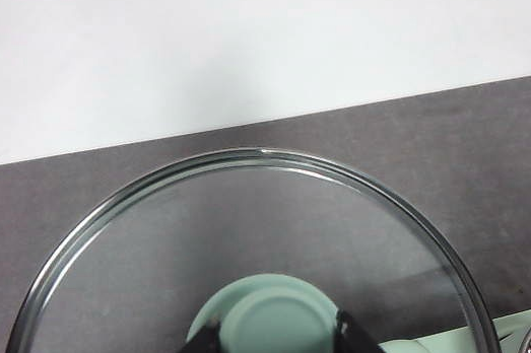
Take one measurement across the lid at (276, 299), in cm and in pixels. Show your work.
Physical size ≈ 14.8 cm
Edge pixels: (22, 307), (478, 293)
Size in pixels = √((478 − 22)² + (307 − 293)²) = 456 px
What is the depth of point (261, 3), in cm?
44.3
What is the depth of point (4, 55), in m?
0.421
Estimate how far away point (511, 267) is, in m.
0.510
